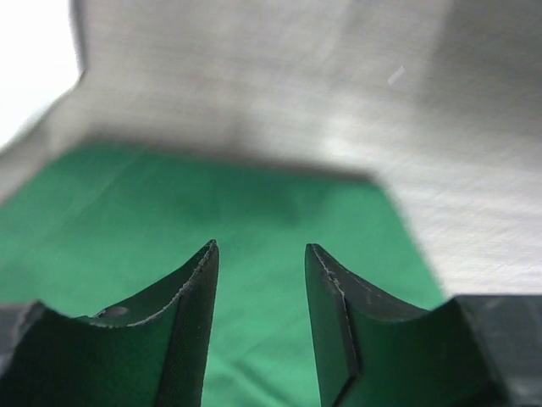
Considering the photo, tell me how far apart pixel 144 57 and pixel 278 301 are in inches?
5.83

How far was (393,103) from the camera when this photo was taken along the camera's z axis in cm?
15.8

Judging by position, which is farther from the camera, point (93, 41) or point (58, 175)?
point (58, 175)

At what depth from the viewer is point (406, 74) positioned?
152 millimetres

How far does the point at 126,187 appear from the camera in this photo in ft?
0.50

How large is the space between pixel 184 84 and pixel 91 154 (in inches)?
2.02

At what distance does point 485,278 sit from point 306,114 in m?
0.18

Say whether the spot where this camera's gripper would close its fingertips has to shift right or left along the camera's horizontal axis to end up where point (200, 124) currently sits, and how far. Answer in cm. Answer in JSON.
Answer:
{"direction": "left", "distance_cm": 2.8}

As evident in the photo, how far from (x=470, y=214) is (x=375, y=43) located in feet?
0.39

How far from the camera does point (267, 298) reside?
20.1cm

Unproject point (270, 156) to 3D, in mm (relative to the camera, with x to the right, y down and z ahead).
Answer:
(-1, -23, 159)

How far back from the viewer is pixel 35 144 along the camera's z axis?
13.8cm

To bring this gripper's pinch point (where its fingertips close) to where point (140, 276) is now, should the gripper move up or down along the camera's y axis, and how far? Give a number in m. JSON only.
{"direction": "down", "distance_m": 0.020}

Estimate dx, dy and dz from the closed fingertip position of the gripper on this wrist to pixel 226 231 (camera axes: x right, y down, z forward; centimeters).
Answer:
(-2.0, -0.4, 2.3)

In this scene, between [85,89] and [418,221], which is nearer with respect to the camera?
[85,89]

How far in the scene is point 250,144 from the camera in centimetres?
15.5

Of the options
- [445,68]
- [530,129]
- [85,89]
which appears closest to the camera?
[85,89]

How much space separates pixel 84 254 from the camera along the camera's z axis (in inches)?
6.53

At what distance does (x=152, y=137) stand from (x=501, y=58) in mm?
167

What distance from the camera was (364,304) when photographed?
0.253 ft

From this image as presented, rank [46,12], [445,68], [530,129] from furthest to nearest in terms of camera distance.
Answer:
[530,129], [445,68], [46,12]

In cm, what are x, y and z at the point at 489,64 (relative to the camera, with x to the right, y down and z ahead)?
(10.4, -6.7, 15.7)

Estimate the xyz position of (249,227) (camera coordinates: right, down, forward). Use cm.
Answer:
(-1.2, 1.2, 17.5)

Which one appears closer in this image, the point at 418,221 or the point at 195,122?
the point at 195,122

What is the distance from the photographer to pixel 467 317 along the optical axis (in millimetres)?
37

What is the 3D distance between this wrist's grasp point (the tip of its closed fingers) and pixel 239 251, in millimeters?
35
